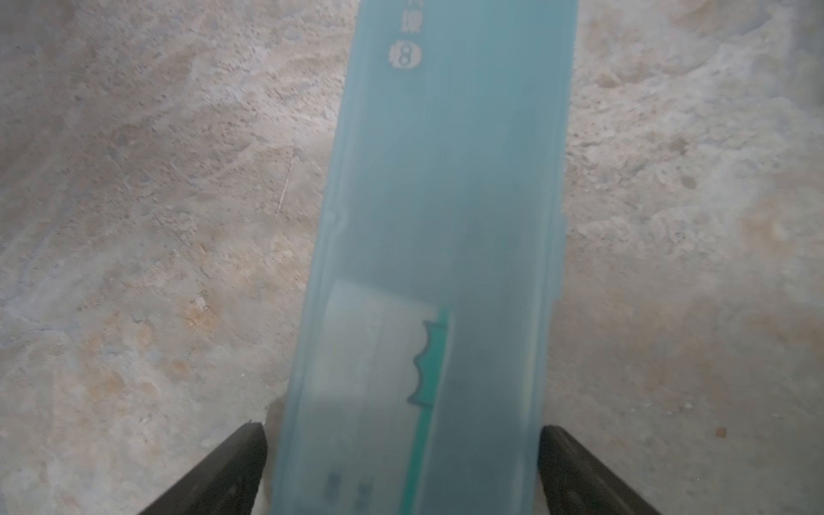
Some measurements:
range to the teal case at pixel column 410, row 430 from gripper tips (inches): 0.3
